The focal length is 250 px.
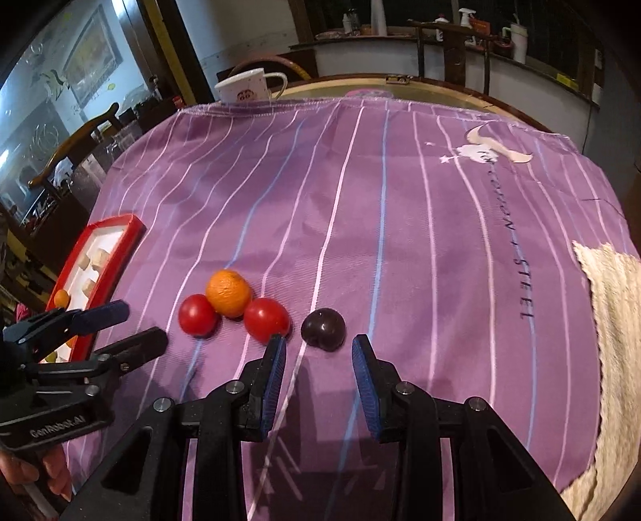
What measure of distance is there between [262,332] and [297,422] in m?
0.06

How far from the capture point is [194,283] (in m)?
0.21

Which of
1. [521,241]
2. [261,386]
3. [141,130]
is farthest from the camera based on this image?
[141,130]

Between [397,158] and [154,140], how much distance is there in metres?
0.45

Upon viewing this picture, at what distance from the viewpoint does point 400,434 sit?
6.3 centimetres

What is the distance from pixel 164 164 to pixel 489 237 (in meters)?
0.47

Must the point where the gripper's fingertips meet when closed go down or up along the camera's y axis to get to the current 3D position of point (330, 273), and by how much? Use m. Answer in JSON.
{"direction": "up", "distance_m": 0.038}

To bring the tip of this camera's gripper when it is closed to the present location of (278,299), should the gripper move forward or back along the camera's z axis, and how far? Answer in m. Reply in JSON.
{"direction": "forward", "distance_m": 0.051}

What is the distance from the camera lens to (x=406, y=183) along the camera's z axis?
0.22 metres

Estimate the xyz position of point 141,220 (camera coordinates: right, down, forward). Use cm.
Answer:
(-25.7, -8.1, 28.7)

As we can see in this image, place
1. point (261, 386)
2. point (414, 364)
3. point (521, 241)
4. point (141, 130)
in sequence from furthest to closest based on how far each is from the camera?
point (141, 130) → point (521, 241) → point (414, 364) → point (261, 386)

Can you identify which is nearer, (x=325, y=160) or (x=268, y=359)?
(x=268, y=359)

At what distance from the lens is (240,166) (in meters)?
0.30

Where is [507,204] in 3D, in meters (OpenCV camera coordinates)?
(0.192, -0.072, 0.185)

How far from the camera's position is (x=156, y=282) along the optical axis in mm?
217

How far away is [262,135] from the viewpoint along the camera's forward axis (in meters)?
0.35

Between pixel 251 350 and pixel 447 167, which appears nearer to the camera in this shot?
pixel 251 350

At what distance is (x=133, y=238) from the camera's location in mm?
257

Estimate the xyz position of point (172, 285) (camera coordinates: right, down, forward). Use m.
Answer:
(-0.141, 0.009, 0.212)

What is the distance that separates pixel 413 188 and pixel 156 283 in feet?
0.91

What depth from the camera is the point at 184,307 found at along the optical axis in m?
0.17

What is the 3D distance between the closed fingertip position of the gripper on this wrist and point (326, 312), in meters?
0.03

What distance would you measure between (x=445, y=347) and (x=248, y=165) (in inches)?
12.12

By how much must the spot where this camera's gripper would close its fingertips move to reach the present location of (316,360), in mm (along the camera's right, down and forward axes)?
(-1, 18, 24)

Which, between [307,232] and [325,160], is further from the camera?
[325,160]

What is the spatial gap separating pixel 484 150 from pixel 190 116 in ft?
1.64

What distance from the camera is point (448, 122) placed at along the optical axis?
29.4 centimetres
